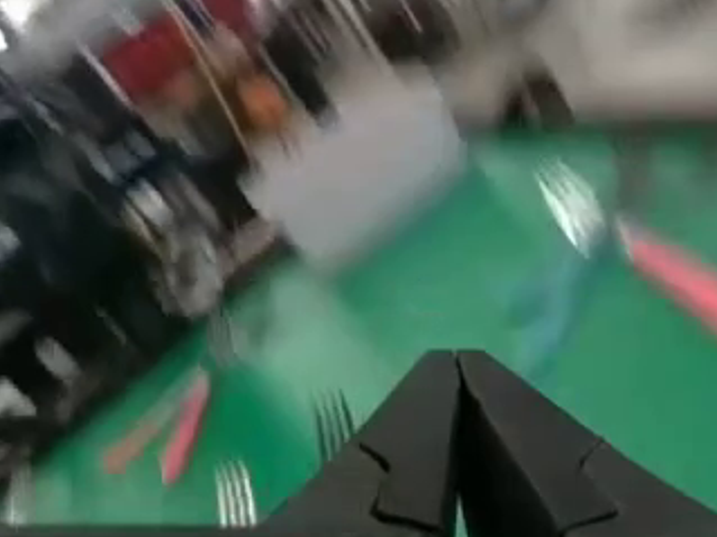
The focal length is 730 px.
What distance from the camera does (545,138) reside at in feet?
2.049

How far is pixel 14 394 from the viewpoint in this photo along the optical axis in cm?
111.3

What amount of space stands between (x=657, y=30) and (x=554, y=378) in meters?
3.099

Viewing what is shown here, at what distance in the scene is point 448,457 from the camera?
0.073 m

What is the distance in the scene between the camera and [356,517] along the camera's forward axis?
0.198 feet

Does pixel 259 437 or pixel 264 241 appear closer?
pixel 259 437

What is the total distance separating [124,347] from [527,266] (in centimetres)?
46.3

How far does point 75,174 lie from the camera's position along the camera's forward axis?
605 mm

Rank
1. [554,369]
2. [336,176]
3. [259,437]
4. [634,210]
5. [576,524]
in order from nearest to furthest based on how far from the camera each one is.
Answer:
[576,524] → [554,369] → [634,210] → [259,437] → [336,176]

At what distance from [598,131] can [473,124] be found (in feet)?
0.563

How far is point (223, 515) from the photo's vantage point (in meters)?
0.442

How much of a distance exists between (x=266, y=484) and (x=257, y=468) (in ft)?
0.073

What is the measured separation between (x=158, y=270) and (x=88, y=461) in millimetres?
210

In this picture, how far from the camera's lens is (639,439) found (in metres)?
0.301

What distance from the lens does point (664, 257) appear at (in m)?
0.383

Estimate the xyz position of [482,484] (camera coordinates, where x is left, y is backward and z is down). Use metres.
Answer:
(-0.014, -0.085, 0.025)

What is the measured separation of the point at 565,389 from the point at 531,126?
0.354 m

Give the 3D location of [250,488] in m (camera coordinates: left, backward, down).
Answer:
(0.065, -0.451, 0.134)

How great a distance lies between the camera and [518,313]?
43.4cm

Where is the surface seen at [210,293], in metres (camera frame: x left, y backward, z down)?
(0.155, -0.780, 0.026)

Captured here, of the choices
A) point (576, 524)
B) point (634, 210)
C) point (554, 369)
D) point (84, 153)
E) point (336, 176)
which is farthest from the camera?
point (336, 176)

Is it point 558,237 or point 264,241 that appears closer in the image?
point 558,237

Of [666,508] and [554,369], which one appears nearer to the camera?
[666,508]
